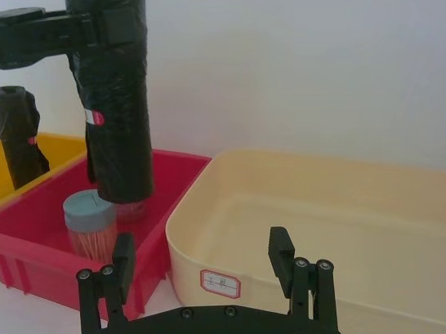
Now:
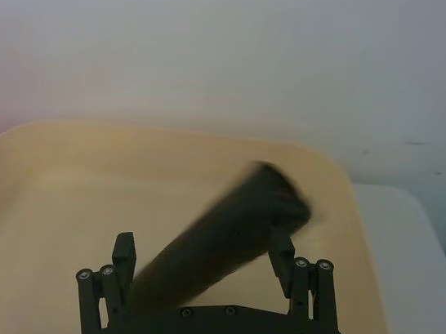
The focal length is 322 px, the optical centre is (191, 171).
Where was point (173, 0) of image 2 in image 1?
[368, 67]
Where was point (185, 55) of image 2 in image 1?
[367, 108]
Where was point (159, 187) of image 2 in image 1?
[332, 216]
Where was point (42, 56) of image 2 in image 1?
[245, 108]
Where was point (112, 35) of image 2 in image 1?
[309, 93]
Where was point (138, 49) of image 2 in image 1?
[328, 103]
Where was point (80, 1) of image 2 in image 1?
[292, 68]
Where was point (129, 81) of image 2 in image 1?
[312, 129]
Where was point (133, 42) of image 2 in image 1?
[325, 97]
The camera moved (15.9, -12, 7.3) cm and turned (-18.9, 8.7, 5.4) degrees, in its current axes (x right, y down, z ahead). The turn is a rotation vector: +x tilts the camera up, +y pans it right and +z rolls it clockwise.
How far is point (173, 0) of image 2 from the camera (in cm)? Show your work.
Match in image 1: (368, 67)
Lens distortion: small
With the camera's turn undone = (368, 67) rotated by (18.9, -8.7, -5.4) degrees = (318, -73)
Shift in x = 318 - 173 = 145 px
Pixels from centre = 318 - 191 = 127 px
Depth = (focal length × move right - pixels from centre × move ahead) / shift = (322 × 15.9 - 127 × 7.3) / 145 = (5119.8 - 927.1) / 145 = 4192.7 / 145 = 28.9 cm
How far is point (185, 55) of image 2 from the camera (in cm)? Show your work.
Match in image 1: (367, 108)
Lens distortion: small
With the camera's turn undone = (367, 108) rotated by (18.9, -8.7, -5.4) degrees = (314, -21)
Shift in x = 314 - 185 = 129 px
Pixels from centre = 314 - 191 = 123 px
Depth = (focal length × move right - pixels from centre × move ahead) / shift = (322 × 15.9 - 123 × 7.3) / 129 = (5119.8 - 897.9) / 129 = 4221.9 / 129 = 32.7 cm
